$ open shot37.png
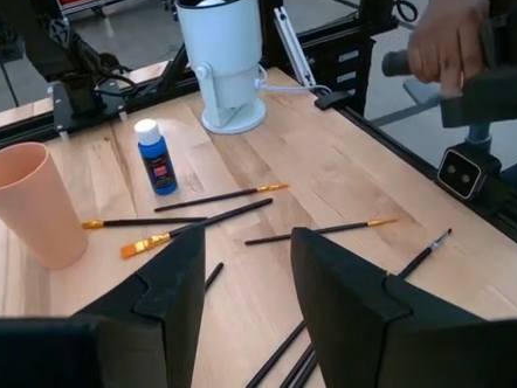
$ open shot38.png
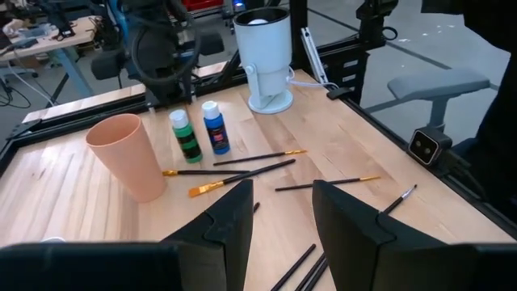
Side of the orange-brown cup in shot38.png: left.
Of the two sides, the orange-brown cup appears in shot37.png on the left.
